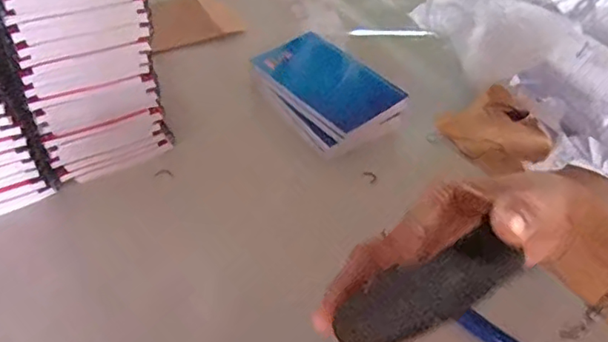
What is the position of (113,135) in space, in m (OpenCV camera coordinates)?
(-0.150, -0.028, 0.450)

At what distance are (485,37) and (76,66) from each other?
0.309 metres

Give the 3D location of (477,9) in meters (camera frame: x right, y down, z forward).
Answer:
(0.138, -0.129, 0.454)

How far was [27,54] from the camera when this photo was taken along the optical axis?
0.370 m

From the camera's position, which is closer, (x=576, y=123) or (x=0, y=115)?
(x=0, y=115)

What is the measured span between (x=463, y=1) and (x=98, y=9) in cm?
27.8

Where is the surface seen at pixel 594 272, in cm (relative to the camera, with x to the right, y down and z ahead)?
(17.0, 6.0, 33.4)

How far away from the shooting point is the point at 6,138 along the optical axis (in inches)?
15.29

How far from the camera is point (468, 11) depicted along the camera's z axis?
45.7 cm

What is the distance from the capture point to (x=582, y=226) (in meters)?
0.334

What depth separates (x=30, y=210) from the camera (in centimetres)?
43.1

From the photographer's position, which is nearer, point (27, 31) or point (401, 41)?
point (27, 31)

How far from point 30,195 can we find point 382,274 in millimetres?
290

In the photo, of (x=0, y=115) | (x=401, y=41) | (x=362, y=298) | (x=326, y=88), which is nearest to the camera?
(x=362, y=298)

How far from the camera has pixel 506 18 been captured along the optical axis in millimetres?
441

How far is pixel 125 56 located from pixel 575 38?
0.330 meters

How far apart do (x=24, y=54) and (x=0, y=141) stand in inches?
2.54

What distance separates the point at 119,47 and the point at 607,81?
13.74 inches

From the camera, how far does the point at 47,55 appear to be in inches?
14.92

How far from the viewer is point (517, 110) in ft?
1.527

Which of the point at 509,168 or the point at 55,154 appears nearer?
the point at 55,154

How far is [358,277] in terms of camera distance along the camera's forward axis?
284 mm

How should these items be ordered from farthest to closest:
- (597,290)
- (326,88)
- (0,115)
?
(326,88) > (0,115) > (597,290)
